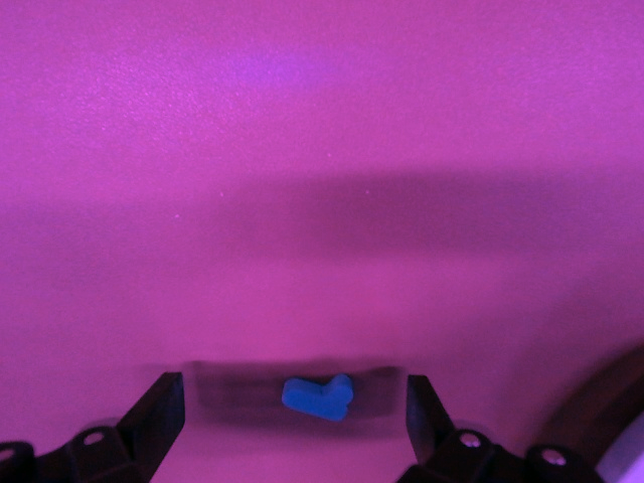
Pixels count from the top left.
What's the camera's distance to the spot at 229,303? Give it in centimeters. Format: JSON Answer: {"answer_cm": 14.8}
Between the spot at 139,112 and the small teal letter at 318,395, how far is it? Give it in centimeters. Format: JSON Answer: {"answer_cm": 12.1}
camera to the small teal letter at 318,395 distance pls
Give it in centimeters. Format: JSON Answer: {"answer_cm": 14.8}
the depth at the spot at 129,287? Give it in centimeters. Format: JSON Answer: {"answer_cm": 14.8}
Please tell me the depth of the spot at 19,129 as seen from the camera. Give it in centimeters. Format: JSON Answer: {"answer_cm": 13.6}
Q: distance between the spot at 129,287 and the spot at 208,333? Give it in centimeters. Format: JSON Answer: {"answer_cm": 3.5}
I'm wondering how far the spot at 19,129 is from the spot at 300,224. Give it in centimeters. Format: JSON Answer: {"answer_cm": 10.4}
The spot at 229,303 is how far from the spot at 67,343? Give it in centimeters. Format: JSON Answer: {"answer_cm": 6.9}
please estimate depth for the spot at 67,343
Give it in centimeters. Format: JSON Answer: {"answer_cm": 15.4}
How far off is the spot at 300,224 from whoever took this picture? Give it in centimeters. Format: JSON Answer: {"answer_cm": 14.1}
